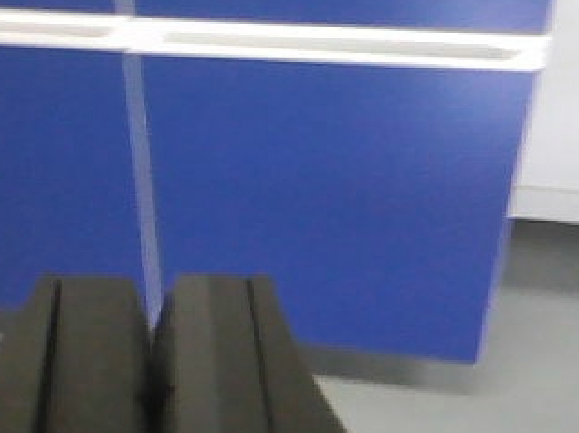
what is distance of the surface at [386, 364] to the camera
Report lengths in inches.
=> 51.5 inches from the camera.
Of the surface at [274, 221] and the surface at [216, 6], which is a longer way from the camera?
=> The surface at [274, 221] is further away.
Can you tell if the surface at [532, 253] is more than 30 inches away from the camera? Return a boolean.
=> True
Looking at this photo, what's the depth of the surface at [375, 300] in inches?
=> Roughly 39.7 inches from the viewpoint.
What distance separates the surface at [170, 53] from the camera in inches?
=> It's 33.1 inches away.
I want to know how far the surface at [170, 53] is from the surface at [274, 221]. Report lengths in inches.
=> Straight line: 8.5 inches.
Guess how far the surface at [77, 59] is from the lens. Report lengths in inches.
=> The camera is 33.6 inches from the surface at [77, 59].
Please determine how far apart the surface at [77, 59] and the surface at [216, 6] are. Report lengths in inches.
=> Around 6.0 inches, point to point.
